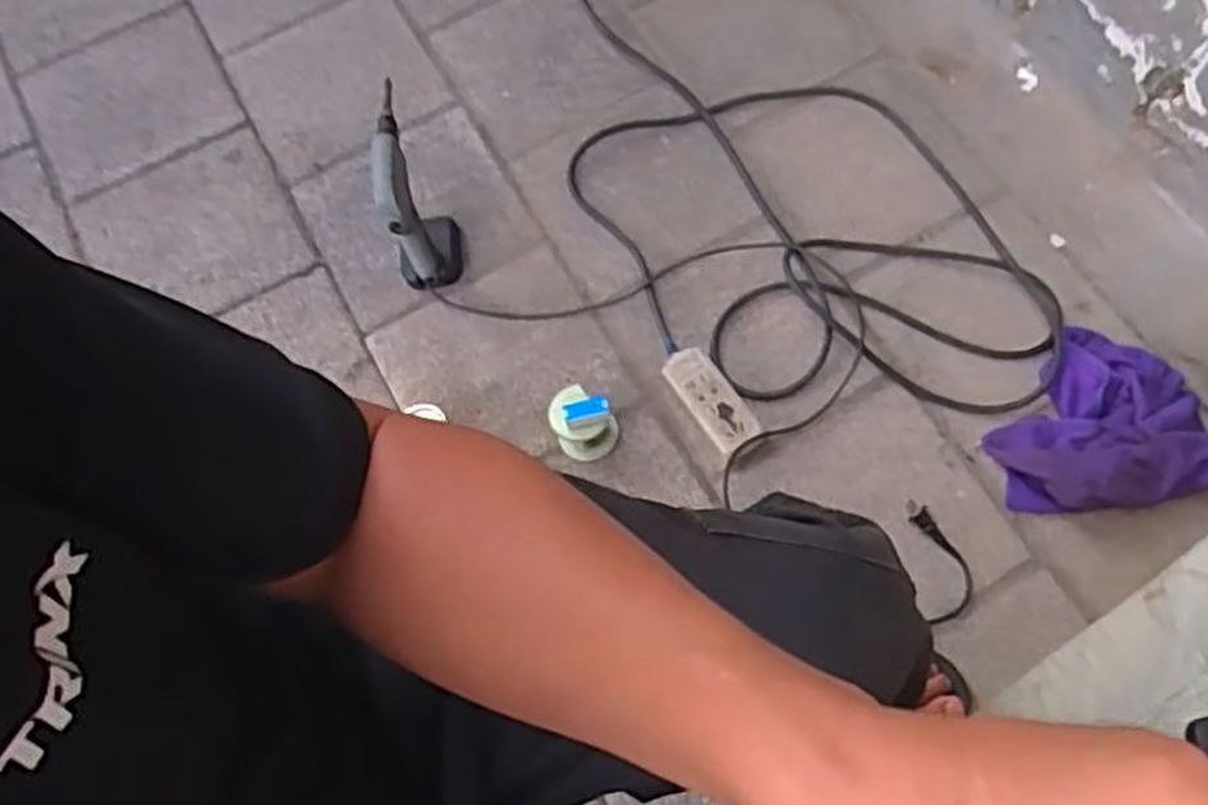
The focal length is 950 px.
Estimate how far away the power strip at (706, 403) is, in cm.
104.3
